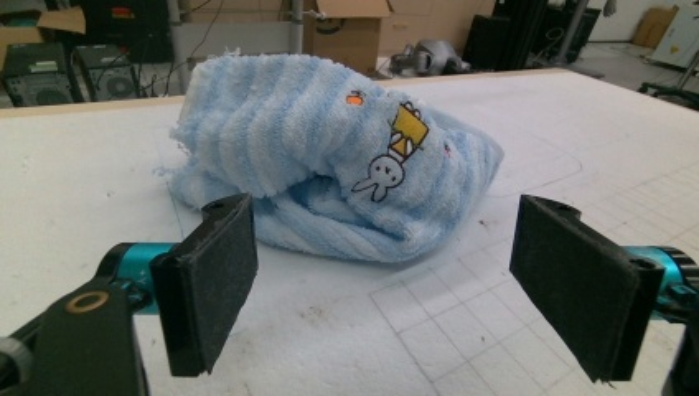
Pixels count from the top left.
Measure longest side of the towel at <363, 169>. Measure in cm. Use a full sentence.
The real-world length of the towel at <363, 169> comes to approximately 16.2 centimetres.
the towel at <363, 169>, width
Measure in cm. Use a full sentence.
For the towel at <363, 169>, the width is 9.6 centimetres.
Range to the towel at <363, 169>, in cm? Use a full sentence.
The estimated depth of the towel at <363, 169> from the camera is 17.9 centimetres.
